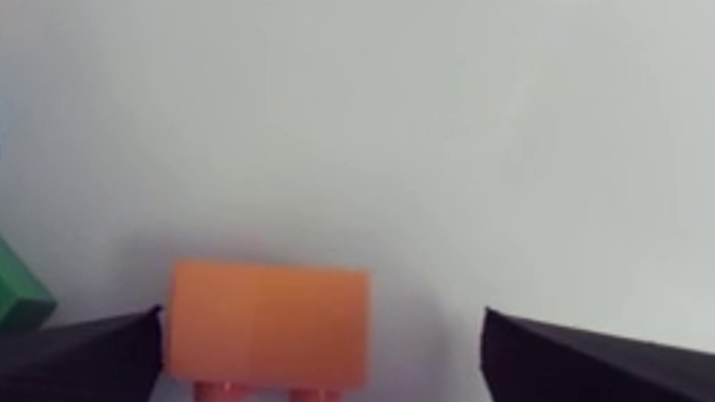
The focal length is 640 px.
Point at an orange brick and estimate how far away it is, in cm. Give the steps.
Position in the image: (263, 319)
Edges: (168, 330), (366, 343)
Size in pixels = √((366 − 168)² + (343 − 330)²) = 198 px
Real size ≈ 3.1 cm
Distance from the camera = focal length × real size ÷ size in pixels = 640 × 3.1 ÷ 198 = 10.0 cm
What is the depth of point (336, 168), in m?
0.135
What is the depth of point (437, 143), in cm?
13.6
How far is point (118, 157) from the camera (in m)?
0.135
